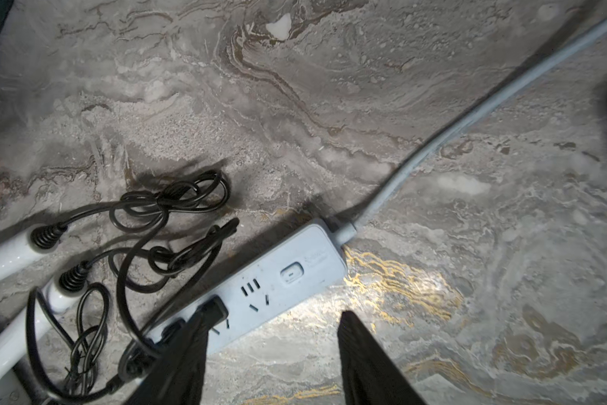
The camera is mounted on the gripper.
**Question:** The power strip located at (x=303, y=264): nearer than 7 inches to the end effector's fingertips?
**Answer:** Yes

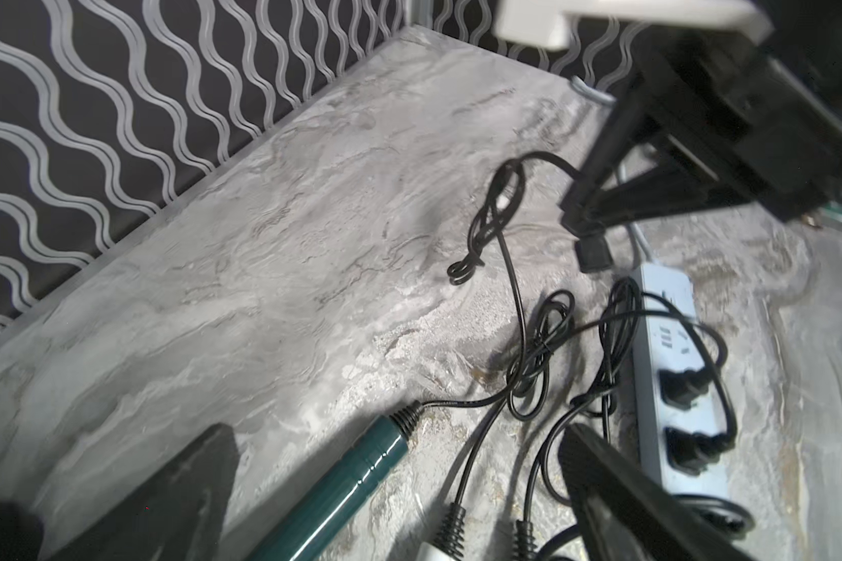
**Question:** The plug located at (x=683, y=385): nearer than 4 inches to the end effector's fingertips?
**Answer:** No

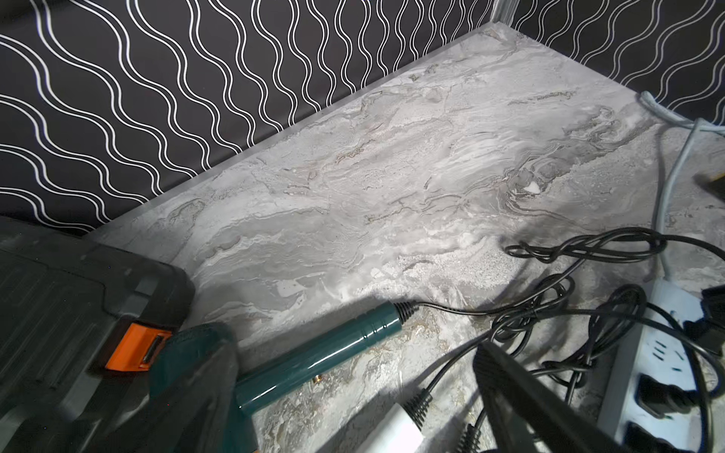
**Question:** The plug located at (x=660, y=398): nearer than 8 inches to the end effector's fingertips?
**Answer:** No

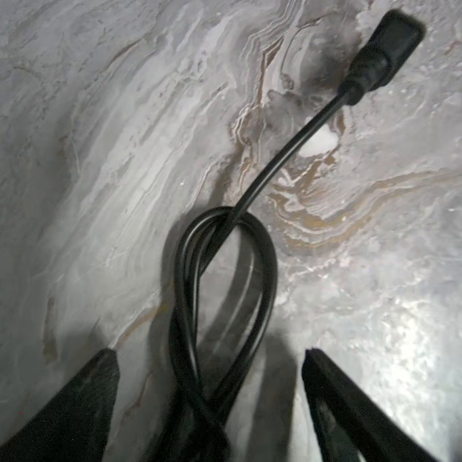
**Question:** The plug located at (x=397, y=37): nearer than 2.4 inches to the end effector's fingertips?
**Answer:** No

